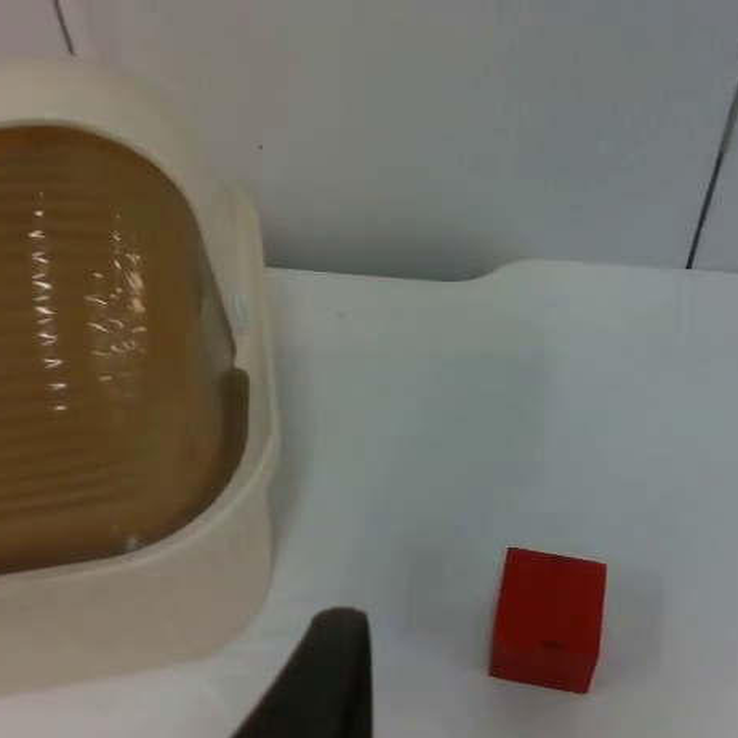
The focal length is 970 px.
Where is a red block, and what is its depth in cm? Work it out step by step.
Pixel: (546, 644)
Endpoints: (538, 684), (560, 556)
Span in pixels = √((560 - 538)² + (684 - 556)²) = 130 px
Physical span ≈ 6.6 cm
Distance = focal length × physical span / span in pixels = 970 × 6.6 / 130 = 49.2 cm
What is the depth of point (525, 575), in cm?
47.9
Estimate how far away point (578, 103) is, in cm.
58.1
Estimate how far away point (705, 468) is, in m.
0.578
